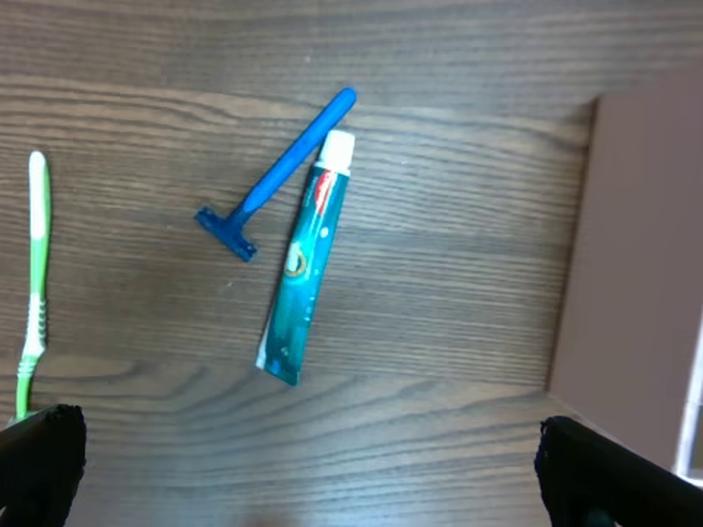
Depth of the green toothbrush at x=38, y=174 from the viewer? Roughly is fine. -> 27 centimeters
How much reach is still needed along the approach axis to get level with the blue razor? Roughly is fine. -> 18 centimeters
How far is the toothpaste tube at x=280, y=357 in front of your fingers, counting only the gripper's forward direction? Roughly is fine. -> 15 centimeters
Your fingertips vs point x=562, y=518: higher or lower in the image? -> higher
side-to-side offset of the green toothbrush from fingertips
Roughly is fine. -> left 15 centimeters
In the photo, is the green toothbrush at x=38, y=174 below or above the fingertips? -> above
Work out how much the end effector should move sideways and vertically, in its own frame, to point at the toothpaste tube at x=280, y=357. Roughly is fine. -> left 2 centimeters, then down 10 centimeters
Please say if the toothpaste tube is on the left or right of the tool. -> left
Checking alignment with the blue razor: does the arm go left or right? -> left
